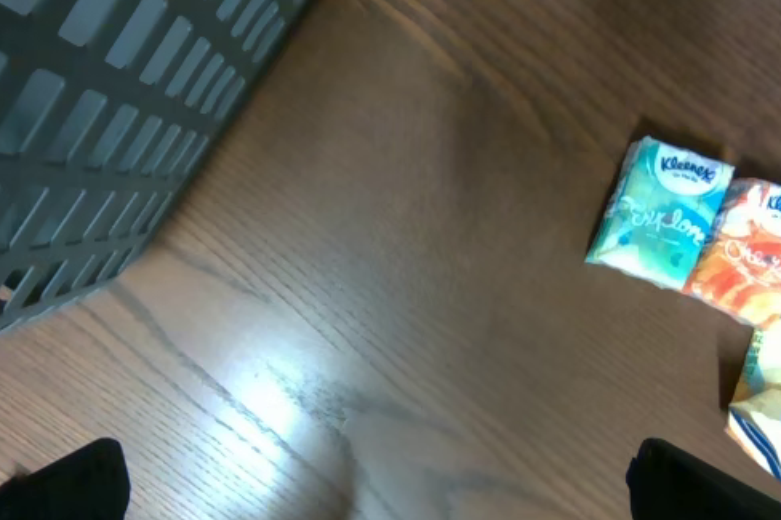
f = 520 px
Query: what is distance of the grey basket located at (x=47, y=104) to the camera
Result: About 6.0 inches.
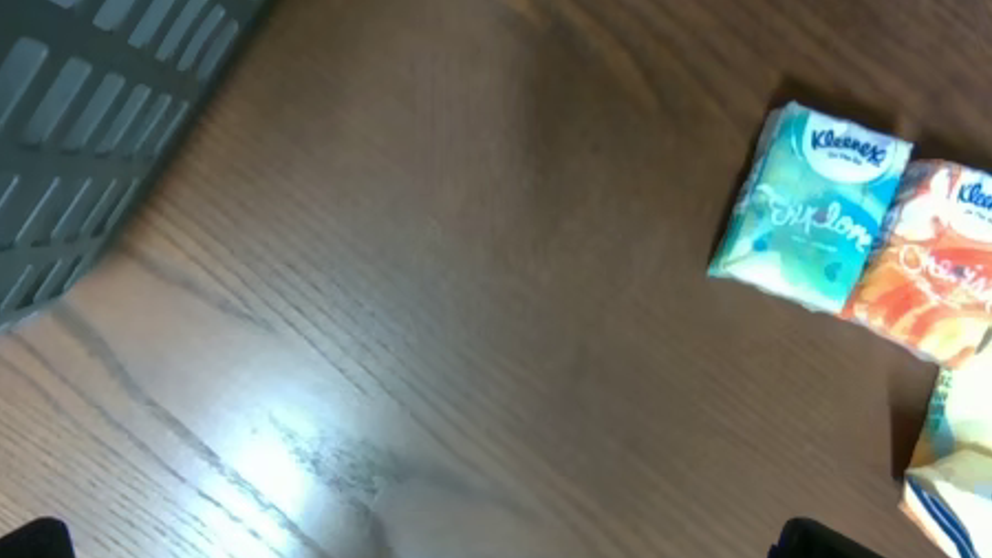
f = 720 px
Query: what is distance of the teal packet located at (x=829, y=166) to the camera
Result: About 11.1 inches.
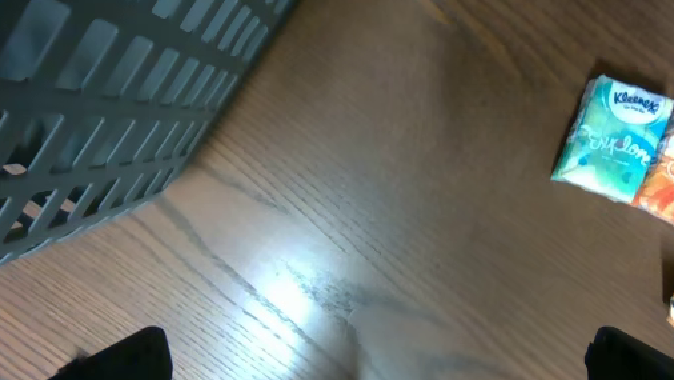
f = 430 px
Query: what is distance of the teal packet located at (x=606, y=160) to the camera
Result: About 11.2 inches.
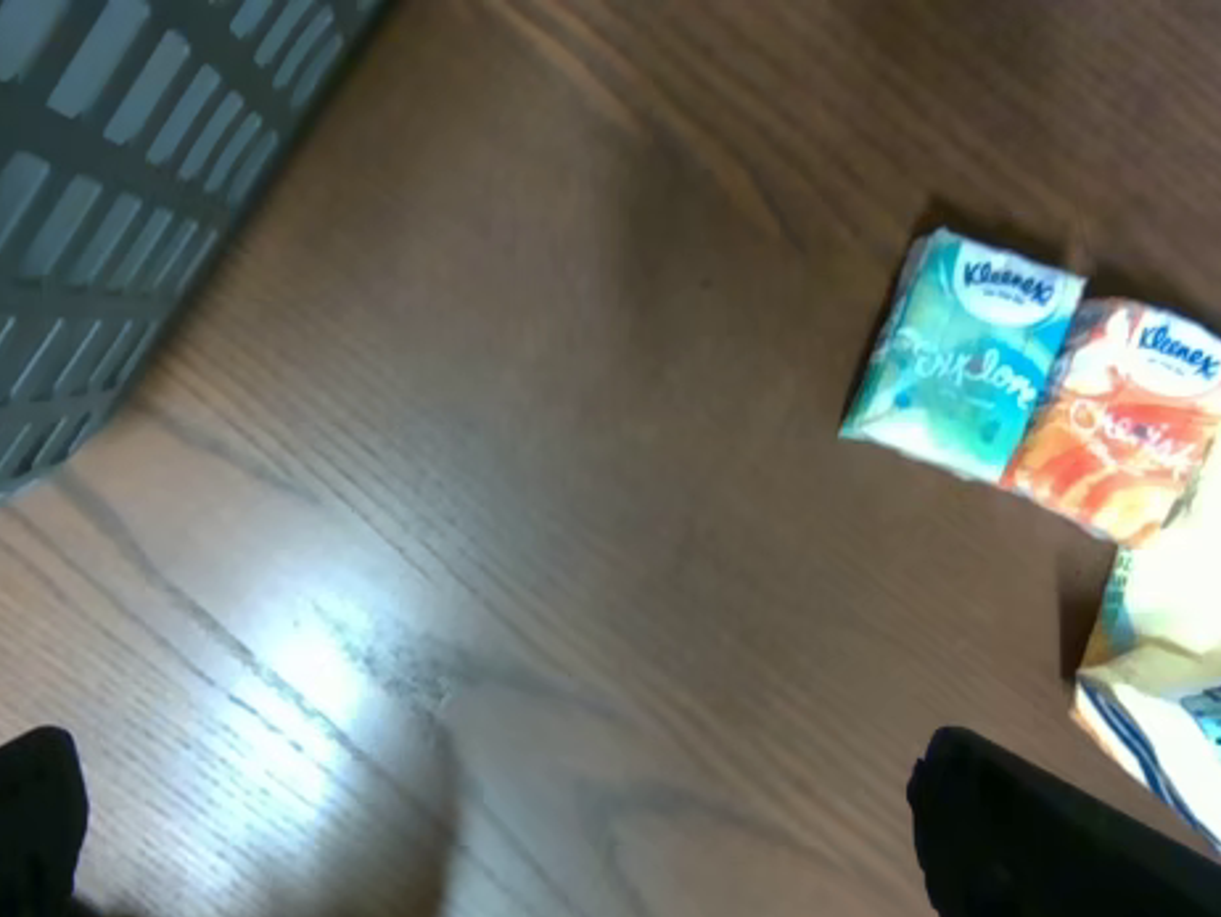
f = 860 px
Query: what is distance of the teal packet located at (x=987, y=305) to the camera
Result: About 11.1 inches.
